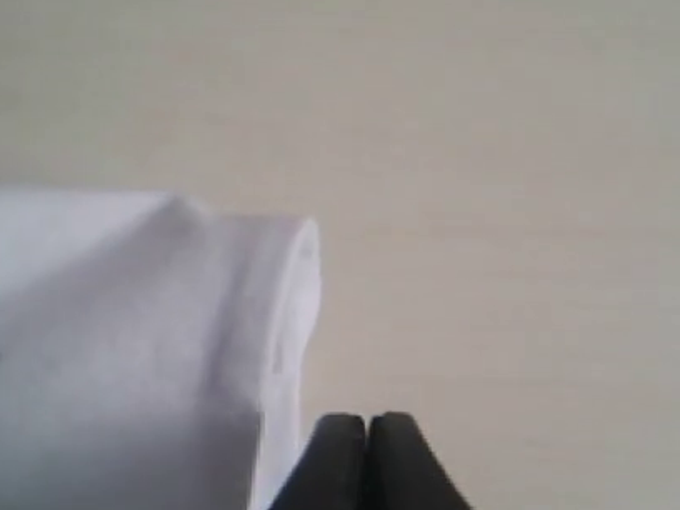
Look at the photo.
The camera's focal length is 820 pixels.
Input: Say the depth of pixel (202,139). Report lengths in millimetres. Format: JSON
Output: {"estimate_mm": 183}
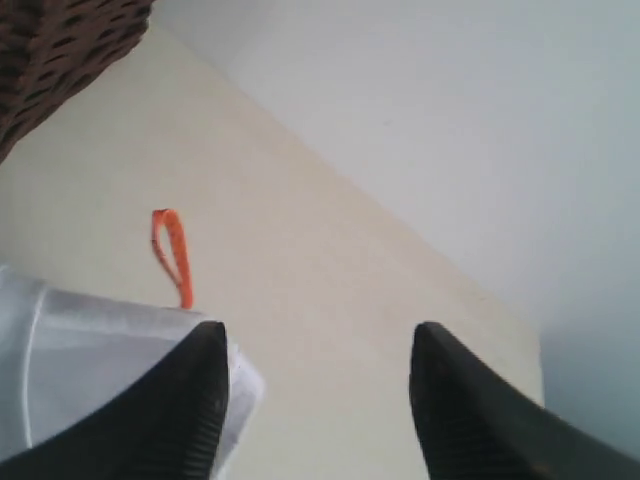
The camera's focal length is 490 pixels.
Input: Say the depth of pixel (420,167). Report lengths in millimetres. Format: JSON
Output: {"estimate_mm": 488}
